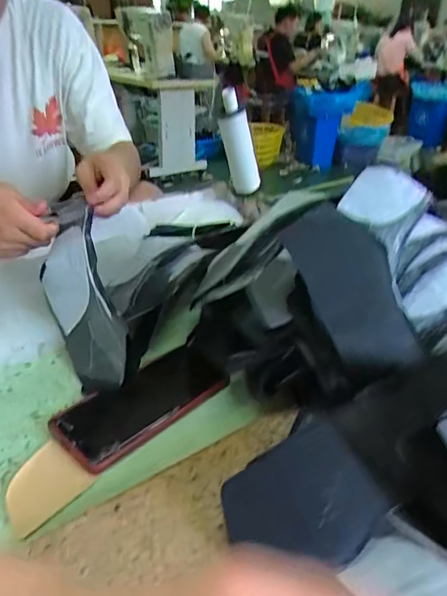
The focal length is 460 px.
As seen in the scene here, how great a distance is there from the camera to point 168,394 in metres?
0.440

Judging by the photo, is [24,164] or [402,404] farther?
[24,164]

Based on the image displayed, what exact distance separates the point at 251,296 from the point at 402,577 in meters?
0.247

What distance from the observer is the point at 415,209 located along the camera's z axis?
43.5 centimetres

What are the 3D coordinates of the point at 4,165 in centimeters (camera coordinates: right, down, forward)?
(-44.9, -27.2, 94.2)

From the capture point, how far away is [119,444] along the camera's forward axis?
393 millimetres

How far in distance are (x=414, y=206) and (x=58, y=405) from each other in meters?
0.390

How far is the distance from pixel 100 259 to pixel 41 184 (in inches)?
19.99

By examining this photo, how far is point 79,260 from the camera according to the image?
20.03 inches

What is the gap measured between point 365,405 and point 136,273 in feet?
1.138

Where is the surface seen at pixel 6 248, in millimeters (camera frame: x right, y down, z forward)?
(-277, -63, 586)

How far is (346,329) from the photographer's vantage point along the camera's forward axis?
0.373 m

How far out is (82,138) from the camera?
898 mm

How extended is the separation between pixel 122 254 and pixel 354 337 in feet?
1.235

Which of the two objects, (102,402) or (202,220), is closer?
(102,402)

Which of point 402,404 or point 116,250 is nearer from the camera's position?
point 402,404

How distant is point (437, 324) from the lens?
41.2 cm

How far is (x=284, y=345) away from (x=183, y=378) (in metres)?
0.116

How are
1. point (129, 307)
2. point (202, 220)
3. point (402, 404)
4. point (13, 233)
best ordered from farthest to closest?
point (202, 220)
point (13, 233)
point (129, 307)
point (402, 404)

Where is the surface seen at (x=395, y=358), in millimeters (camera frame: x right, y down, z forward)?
(134, 47, 357)

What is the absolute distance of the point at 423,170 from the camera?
2.045 meters

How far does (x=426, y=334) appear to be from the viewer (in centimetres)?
40.8

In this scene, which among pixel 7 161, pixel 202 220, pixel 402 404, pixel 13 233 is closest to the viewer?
pixel 402 404
